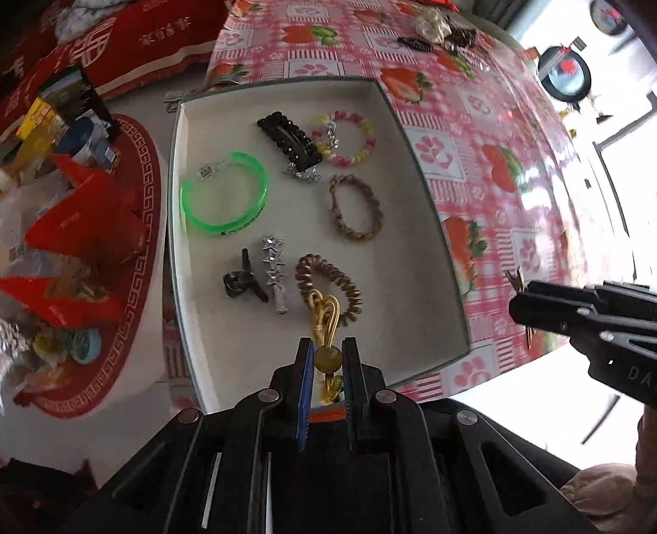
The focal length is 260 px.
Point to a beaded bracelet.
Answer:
(351,137)

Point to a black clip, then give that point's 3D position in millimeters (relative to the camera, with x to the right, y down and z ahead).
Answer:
[290, 139], at (-35, -119, 222)

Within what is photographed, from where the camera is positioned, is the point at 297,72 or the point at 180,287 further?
the point at 297,72

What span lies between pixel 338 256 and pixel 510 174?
279 millimetres

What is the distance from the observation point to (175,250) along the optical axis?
16.8cm

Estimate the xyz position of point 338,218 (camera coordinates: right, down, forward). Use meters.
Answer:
(0.008, -0.040, 0.215)

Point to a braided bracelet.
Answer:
(355,209)

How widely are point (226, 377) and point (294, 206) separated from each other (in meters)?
0.151

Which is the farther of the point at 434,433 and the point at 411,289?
the point at 411,289

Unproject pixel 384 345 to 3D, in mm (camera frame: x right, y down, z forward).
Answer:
(46, 64, 204)

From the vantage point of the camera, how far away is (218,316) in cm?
19.0

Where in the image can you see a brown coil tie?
(326,280)

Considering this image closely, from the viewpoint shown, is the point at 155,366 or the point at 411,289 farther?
the point at 155,366

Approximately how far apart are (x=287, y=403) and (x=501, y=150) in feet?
1.308

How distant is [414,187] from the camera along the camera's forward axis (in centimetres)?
22.0

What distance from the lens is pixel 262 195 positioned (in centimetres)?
20.1

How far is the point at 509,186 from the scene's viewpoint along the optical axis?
27.4 centimetres

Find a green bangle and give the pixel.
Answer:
(224,197)

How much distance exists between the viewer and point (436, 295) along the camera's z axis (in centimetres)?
21.4

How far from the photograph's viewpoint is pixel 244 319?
192mm

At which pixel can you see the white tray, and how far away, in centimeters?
(415, 285), 21.9 centimeters

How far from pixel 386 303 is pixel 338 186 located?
0.364 feet

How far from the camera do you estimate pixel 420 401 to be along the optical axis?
0.200m
